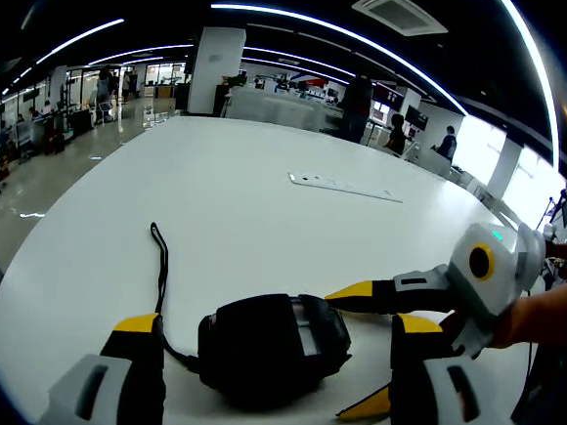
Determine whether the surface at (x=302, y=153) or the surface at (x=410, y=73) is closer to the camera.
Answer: surface at (x=302, y=153)
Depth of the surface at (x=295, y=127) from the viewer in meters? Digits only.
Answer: 0.97
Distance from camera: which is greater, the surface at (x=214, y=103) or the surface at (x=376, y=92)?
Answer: surface at (x=214, y=103)
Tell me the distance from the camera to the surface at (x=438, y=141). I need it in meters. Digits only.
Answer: 4.62
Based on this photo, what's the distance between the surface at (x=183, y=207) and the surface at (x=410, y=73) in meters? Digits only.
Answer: 6.39
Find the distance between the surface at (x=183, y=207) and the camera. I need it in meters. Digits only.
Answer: 0.26
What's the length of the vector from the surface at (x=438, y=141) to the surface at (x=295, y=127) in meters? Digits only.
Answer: 6.10
